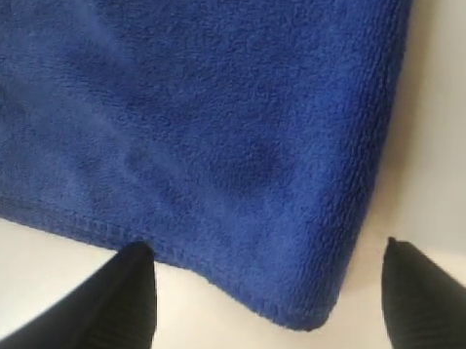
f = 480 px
Prompt: From the wrist camera, does the blue towel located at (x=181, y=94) show up left or right of the gripper?
Response: left

Prompt: How much distance separates the camera from the blue towel?
Response: about 15.7 cm

